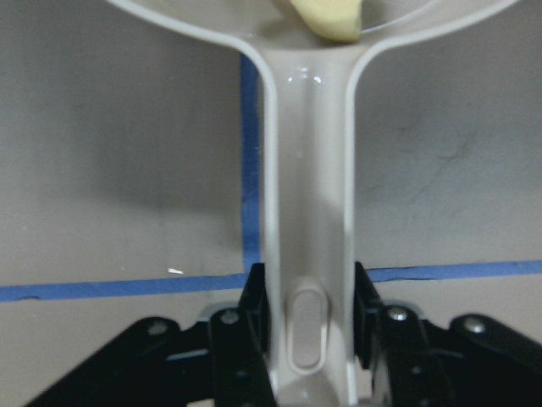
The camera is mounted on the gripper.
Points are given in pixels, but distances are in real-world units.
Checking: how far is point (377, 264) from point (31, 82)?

Approximately 212 millimetres

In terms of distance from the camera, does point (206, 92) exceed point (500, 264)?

No

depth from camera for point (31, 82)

Approximately 197 millimetres

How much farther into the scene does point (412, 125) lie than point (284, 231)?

Approximately 65 millimetres

